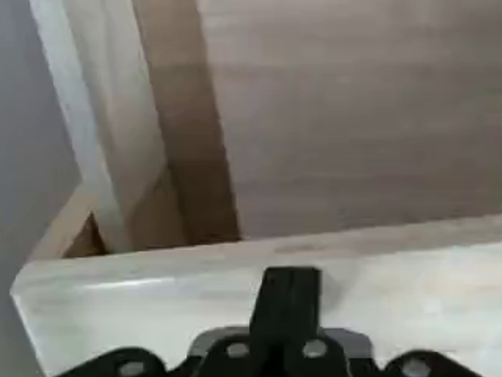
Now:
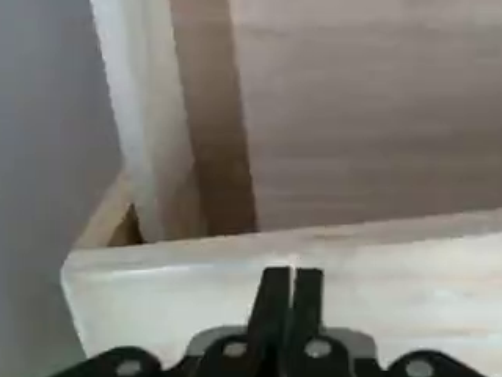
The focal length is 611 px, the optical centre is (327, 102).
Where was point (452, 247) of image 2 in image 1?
[442, 258]
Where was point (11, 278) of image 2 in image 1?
out of view
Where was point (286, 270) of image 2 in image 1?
on the gripper
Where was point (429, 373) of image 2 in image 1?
on the gripper
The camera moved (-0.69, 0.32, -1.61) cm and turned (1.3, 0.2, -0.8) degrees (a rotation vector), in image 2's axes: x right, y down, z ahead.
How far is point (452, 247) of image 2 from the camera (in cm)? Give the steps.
Match in image 1: (442, 258)
Lens distortion: small
With the camera's turn undone = (442, 258) rotated by (-1.3, -0.2, 0.8) degrees = (438, 274)
Shift in y = 274 - 247 = 27 px
Pixels from centre = 274 - 102 = 172 px
Depth = (focal length × move down - pixels from centre × move ahead) / shift = (611 × 0.32 - 172 × (-1.61)) / 27 = (195.52 - (-276.92)) / 27 = 472.44 / 27 = 17.5 cm
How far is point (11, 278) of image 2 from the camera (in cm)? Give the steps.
Match in image 1: out of view, so can't triangulate
Depth by eye ≈ 43.7 cm
